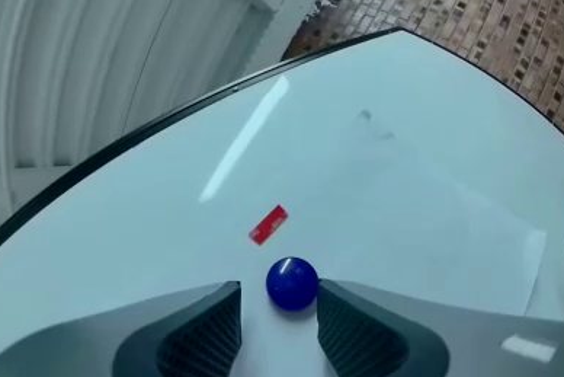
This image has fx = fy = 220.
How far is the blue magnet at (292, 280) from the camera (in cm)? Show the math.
True span ≈ 2.7 cm
Opposite edges: (292, 258), (292, 312)
Span in the image = 312 - 258 = 54 px
Depth = focal length · true span / span in the image = 220 · 2.7 / 54 = 11.0 cm
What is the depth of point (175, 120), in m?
0.181
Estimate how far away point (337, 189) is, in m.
0.146
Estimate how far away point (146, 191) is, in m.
0.134
